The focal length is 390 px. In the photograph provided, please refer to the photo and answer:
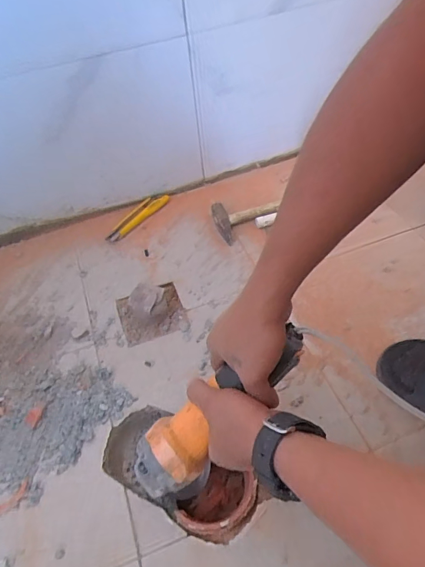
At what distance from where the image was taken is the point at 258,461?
32.2 cm

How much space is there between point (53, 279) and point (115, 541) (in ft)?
1.528

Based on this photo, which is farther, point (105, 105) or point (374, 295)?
point (105, 105)

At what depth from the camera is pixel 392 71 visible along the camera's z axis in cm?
24.3

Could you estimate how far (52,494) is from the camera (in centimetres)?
48.8

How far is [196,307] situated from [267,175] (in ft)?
1.270

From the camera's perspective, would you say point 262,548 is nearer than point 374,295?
Yes

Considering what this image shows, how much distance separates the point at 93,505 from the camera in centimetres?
47.6

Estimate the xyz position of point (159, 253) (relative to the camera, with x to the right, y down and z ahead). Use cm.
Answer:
(-10.4, -5.9, 75.8)

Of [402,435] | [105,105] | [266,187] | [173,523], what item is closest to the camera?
[173,523]

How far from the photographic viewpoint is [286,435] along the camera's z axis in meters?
0.315

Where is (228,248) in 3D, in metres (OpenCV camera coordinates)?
(0.031, -0.067, 0.744)

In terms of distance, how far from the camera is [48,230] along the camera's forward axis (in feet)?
2.741

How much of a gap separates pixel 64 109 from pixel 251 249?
429 mm

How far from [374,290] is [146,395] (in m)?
0.405

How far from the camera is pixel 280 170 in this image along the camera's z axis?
0.876 m

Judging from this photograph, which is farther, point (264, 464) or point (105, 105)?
point (105, 105)

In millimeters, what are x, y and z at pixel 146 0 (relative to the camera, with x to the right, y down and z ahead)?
(-103, -439, 603)

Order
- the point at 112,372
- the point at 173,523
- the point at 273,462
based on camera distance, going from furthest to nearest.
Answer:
the point at 112,372 → the point at 173,523 → the point at 273,462

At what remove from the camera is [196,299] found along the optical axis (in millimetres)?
666

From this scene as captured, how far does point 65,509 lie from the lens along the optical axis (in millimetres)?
476

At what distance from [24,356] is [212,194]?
500 millimetres

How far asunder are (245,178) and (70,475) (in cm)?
66.7
